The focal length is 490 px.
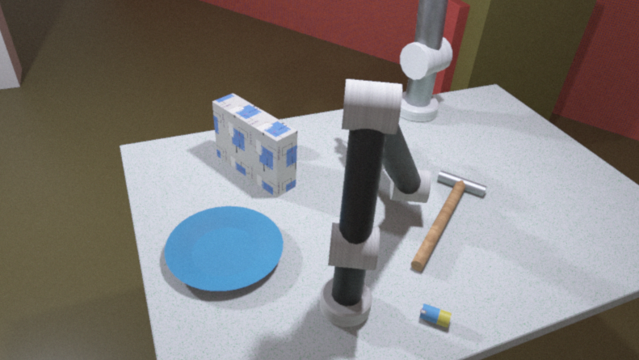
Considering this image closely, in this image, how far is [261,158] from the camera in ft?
3.516

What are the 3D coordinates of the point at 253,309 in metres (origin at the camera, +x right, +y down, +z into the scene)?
(-0.116, 0.225, 0.860)

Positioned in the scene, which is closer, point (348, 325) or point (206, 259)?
point (348, 325)

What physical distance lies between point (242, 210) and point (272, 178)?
0.099m

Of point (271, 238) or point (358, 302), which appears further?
point (271, 238)

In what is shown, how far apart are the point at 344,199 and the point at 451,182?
19.85 inches

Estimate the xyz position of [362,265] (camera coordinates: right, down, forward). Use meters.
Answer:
(0.066, 0.132, 0.758)

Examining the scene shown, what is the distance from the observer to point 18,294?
196.8 cm

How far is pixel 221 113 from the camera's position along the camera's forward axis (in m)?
1.107

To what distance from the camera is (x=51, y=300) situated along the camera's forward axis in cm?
195.2

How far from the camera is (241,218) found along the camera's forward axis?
3.346 ft

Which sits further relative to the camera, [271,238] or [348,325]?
[271,238]

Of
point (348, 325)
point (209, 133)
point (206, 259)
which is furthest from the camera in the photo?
point (209, 133)

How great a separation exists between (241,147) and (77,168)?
6.105 ft

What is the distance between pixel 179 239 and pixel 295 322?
28.9 cm

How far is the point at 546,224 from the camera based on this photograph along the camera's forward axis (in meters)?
1.078

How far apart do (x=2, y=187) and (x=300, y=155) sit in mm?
1968

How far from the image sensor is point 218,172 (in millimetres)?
1156

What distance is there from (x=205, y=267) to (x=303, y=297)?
7.62 inches

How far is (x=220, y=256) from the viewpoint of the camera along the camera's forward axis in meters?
0.946

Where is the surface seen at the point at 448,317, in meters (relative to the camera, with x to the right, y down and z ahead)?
(0.220, 0.234, 0.838)

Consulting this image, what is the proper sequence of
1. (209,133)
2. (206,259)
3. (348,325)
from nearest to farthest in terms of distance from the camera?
(348,325) < (206,259) < (209,133)

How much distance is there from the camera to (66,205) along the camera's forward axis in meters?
2.387
